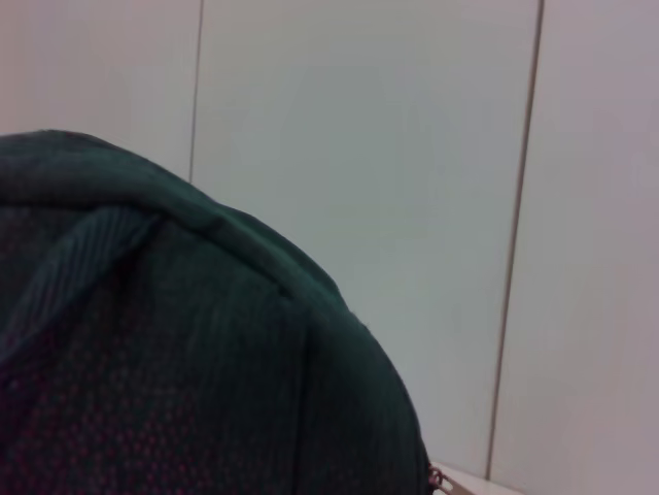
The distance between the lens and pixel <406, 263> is 20.2 in.
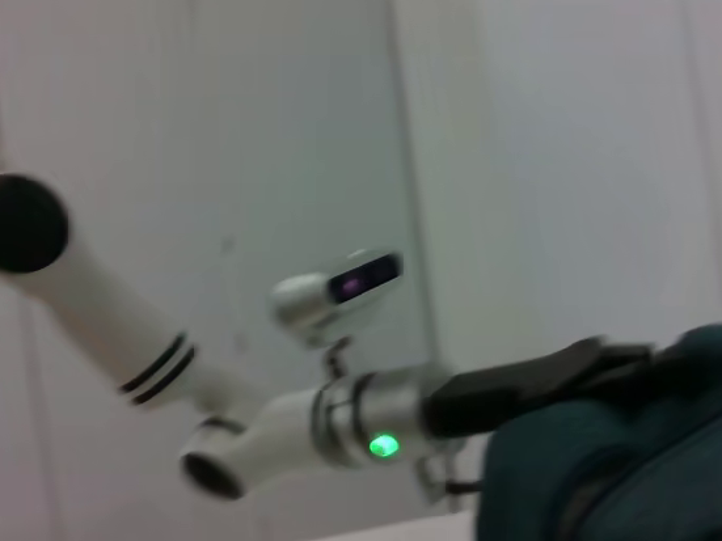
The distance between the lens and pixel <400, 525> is 33.3 in.
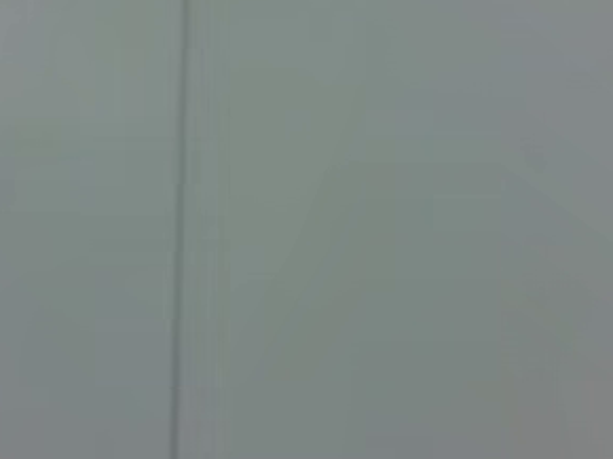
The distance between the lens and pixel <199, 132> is 30.5 in.
